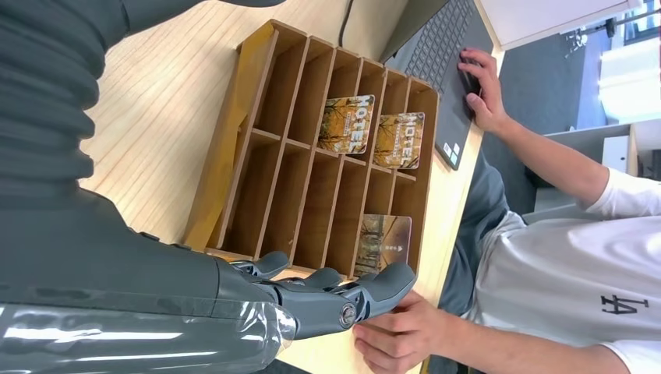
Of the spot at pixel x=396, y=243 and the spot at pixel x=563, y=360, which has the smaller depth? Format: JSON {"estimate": "spot at pixel x=396, y=243"}
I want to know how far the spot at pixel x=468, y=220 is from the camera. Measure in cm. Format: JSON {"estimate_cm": 88}
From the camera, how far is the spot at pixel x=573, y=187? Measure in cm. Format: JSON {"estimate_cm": 71}
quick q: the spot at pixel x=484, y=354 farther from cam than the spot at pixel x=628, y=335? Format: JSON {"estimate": false}
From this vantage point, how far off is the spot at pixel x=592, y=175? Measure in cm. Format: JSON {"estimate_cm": 70}
